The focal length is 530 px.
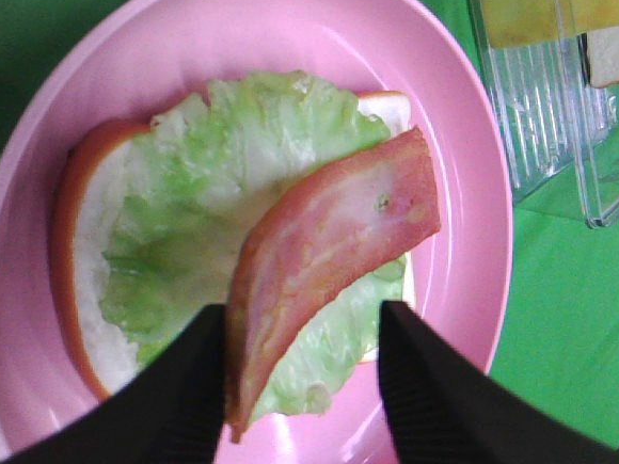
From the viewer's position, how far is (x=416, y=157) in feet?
0.631

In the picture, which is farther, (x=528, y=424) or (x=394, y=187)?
(x=394, y=187)

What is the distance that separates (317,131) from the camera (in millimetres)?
171

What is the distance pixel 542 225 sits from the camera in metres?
0.315

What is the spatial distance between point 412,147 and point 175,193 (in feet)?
0.298

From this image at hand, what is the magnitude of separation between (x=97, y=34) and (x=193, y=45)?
37 millimetres

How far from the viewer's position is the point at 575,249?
342mm

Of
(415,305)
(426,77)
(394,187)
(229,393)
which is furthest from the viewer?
(415,305)

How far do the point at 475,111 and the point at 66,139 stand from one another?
0.521 feet

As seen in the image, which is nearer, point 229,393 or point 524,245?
point 229,393

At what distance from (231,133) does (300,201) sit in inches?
1.12

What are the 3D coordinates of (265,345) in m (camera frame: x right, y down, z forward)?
(-0.010, 0.025, 0.120)

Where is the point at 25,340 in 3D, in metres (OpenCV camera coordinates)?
(-0.072, 0.028, 0.136)

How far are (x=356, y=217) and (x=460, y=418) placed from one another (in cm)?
10.6

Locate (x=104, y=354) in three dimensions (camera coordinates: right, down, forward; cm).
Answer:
(-5.4, 3.2, 14.1)

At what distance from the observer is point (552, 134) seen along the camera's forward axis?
30.7 cm

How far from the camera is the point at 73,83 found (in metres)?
0.128

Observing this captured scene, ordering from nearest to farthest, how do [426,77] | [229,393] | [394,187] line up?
1. [229,393]
2. [394,187]
3. [426,77]

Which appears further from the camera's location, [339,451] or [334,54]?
[339,451]

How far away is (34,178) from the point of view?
5.33 inches

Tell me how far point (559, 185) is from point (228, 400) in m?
0.243

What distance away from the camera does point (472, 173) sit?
0.235 metres

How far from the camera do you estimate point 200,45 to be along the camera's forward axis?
6.24 inches
